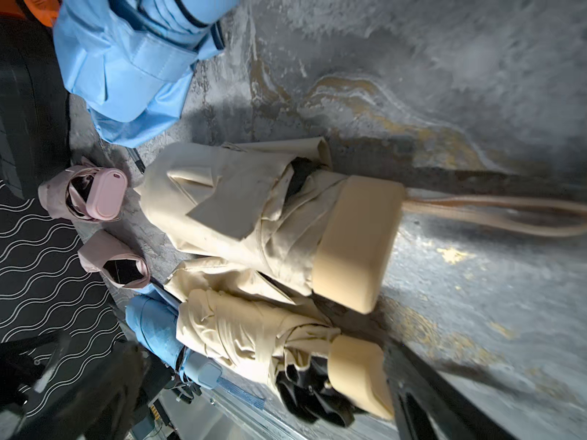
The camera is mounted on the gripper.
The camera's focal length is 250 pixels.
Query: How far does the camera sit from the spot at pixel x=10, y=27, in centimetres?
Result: 20.1 cm
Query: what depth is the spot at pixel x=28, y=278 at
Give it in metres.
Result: 0.502 m
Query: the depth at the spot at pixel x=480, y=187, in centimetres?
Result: 10.8 cm
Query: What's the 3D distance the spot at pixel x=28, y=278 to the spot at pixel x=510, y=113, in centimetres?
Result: 81.8 cm
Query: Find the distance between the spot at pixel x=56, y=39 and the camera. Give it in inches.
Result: 5.8 in
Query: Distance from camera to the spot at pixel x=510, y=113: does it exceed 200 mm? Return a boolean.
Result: false
